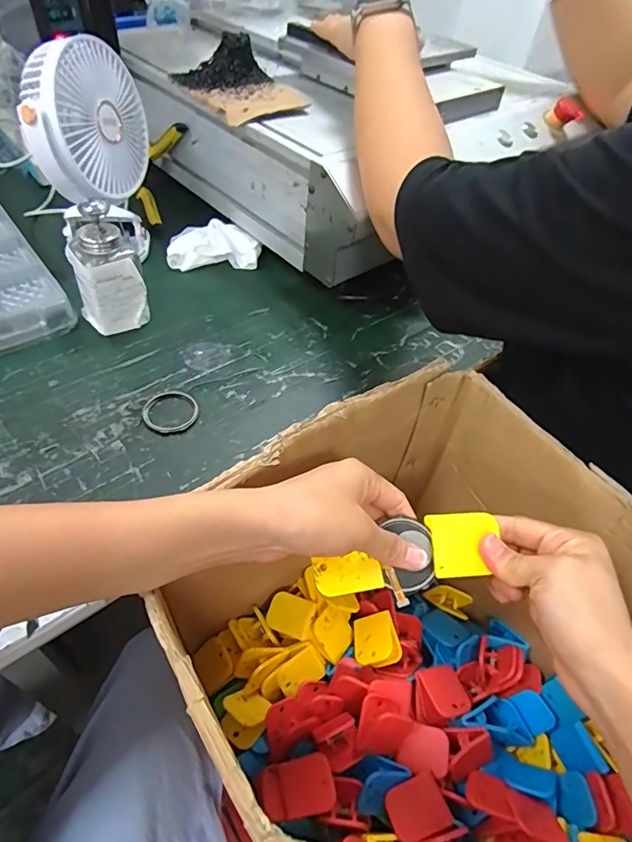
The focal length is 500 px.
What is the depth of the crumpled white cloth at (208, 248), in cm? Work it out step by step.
Opposite edges: (166, 247), (261, 245)
Physical size ≈ 11.4 cm
Apparent size = √((261 - 166)² + (247 - 245)²) = 95 px
Depth = focal length · physical size / apparent size = 500 · 11.4 / 95 = 60.0 cm
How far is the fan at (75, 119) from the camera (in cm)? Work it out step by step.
Opposite edges: (80, 34), (80, 203)
Physical size ≈ 18.0 cm
Apparent size = 203 - 34 = 169 px
Depth = focal length · physical size / apparent size = 500 · 18.0 / 169 = 53.3 cm
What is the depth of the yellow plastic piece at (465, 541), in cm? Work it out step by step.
Opposite edges: (425, 525), (498, 525)
Physical size ≈ 4.6 cm
Apparent size = 498 - 425 = 73 px
Depth = focal length · physical size / apparent size = 500 · 4.6 / 73 = 31.5 cm
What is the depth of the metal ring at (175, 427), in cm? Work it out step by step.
Opposite edges: (141, 412), (199, 412)
Physical size ≈ 5.1 cm
Apparent size = 199 - 141 = 58 px
Depth = focal length · physical size / apparent size = 500 · 5.1 / 58 = 44.0 cm
